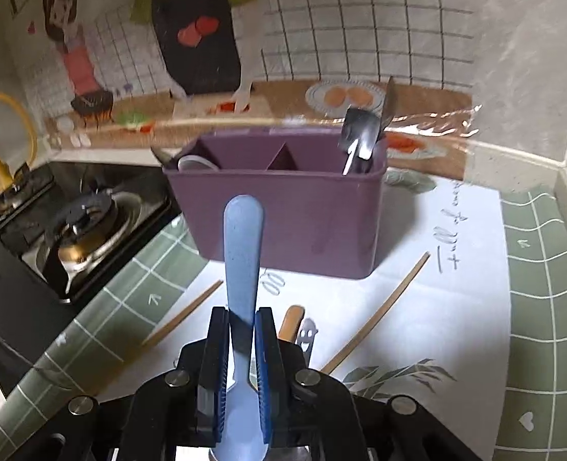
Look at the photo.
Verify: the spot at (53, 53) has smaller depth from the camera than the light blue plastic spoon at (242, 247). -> No
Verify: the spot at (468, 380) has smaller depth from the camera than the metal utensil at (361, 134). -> Yes
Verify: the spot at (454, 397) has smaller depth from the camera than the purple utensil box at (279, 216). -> Yes
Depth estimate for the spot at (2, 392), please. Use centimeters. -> 19.2
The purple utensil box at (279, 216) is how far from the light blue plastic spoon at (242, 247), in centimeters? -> 14.8
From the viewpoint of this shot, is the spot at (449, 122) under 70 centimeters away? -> Yes
